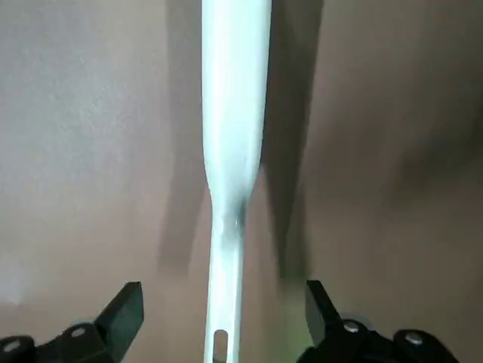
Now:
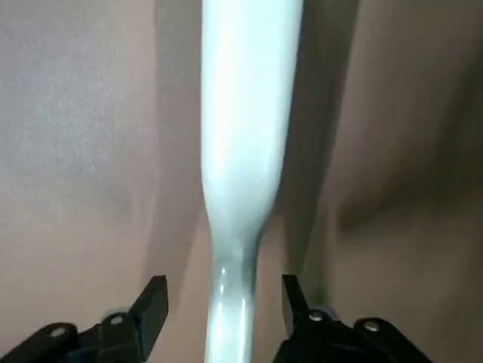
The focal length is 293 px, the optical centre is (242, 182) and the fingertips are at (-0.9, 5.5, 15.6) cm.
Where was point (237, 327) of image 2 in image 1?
[230, 269]
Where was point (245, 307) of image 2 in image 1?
[237, 254]
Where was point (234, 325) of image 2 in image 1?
[228, 268]
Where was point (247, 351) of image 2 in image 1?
[239, 292]
